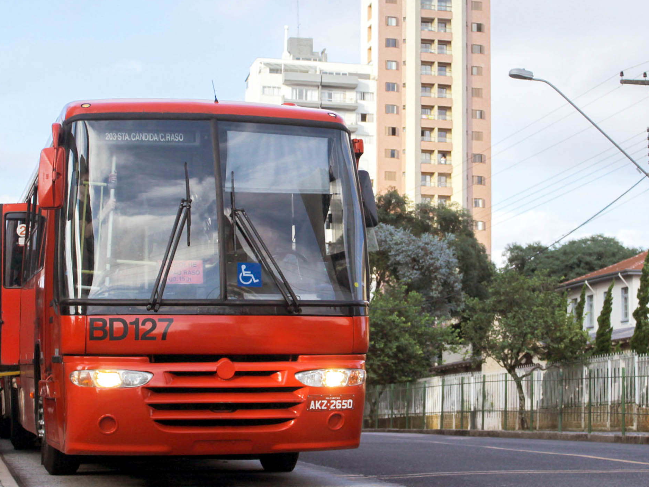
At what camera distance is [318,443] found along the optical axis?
8691 millimetres

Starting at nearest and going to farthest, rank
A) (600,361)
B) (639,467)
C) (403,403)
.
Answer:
(639,467) < (600,361) < (403,403)

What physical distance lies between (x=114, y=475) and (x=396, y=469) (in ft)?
9.82

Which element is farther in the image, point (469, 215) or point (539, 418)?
point (469, 215)

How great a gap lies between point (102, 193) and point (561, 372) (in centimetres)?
2478

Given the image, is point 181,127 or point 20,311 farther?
point 20,311

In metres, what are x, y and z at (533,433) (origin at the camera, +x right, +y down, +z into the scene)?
(5.72, 5.22, 30.30)

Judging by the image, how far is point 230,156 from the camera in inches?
359

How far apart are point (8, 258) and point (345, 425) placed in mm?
6012

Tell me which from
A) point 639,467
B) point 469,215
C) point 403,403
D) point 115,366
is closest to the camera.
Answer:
point 115,366

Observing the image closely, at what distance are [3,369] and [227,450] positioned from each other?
6.07 m

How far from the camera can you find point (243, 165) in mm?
9112

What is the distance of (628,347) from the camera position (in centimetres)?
4404

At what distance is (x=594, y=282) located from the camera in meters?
53.9

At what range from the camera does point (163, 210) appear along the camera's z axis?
8.75 meters

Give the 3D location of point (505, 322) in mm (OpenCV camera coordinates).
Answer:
(6549, 2866, 39970)

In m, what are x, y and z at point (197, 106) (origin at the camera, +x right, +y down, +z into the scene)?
(-1.08, -1.16, 9.32)

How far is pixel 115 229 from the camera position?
865 centimetres

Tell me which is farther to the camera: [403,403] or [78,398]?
[403,403]

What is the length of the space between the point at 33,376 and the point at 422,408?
33586 millimetres

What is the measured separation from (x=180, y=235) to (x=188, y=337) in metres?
0.86

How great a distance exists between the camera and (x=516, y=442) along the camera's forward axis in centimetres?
2157

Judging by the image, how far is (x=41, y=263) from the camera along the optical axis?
9.86 metres
